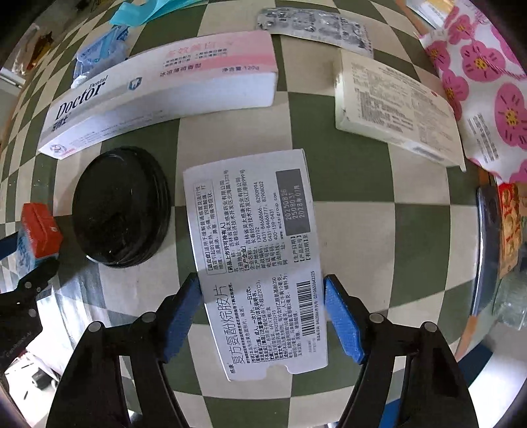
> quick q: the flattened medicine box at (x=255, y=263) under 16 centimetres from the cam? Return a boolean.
true
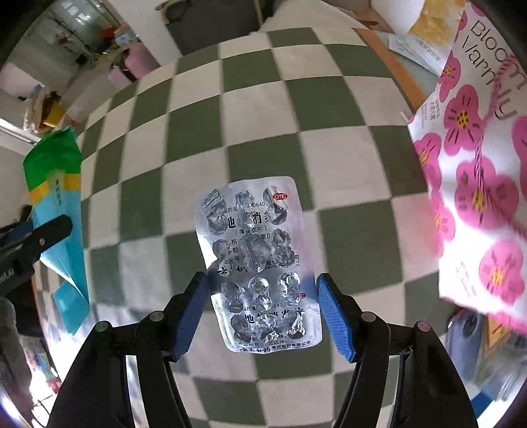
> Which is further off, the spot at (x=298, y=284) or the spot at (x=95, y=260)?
the spot at (x=95, y=260)
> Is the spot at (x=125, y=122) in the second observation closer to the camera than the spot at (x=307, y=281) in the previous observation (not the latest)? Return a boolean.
false
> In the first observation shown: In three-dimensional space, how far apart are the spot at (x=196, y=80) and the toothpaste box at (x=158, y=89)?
2.4 centimetres
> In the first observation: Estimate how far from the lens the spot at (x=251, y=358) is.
10.9 centimetres
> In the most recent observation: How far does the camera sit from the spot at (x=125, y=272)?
23.9 centimetres
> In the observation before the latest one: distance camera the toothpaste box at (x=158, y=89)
9.1 centimetres
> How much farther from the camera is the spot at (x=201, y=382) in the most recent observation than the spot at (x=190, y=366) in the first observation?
7.4 centimetres
